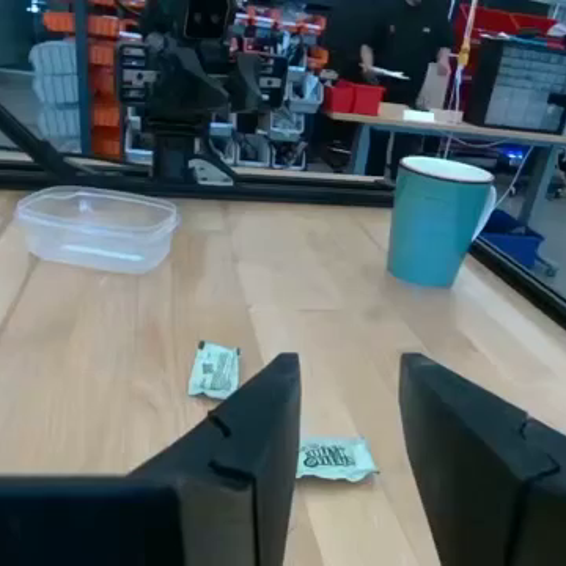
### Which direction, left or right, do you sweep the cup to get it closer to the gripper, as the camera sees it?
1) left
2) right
1) left

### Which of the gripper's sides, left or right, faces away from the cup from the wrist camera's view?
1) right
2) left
2) left

